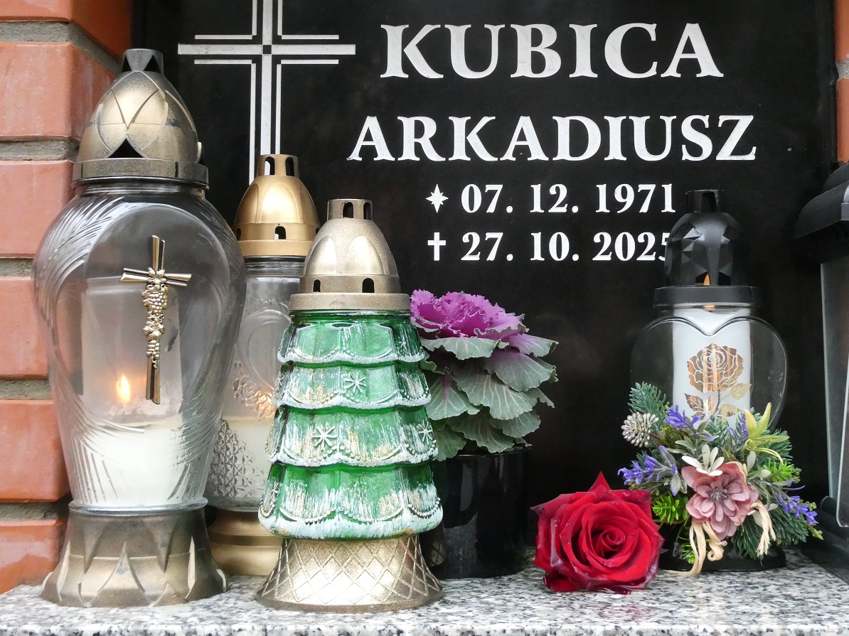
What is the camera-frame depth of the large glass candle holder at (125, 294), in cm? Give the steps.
Opposite edges: (139, 48), (139, 606)
Actual span across the view ≈ 35.7 cm
Span in the image = 606 − 48 = 558 px
Focal length ≈ 1310 px
Depth = focal length × actual span ÷ span in the image = 1310 × 35.7 ÷ 558 = 83.8 cm
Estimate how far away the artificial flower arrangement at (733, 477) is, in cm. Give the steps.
Opposite edges: (618, 473), (799, 473)
Actual span across the view ≈ 12.3 cm
Span in the image = 799 − 618 = 181 px
Depth = focal length × actual span ÷ span in the image = 1310 × 12.3 ÷ 181 = 89.0 cm
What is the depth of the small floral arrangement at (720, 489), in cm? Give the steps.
Opposite edges: (618, 472), (799, 472)
Actual span across the view ≈ 12.3 cm
Span in the image = 799 − 618 = 181 px
Depth = focal length × actual span ÷ span in the image = 1310 × 12.3 ÷ 181 = 89.0 cm
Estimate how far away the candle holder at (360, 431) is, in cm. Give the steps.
Opposite edges: (349, 199), (349, 610)
Actual span across the view ≈ 26.0 cm
Span in the image = 610 − 199 = 411 px
Depth = focal length × actual span ÷ span in the image = 1310 × 26.0 ÷ 411 = 82.9 cm
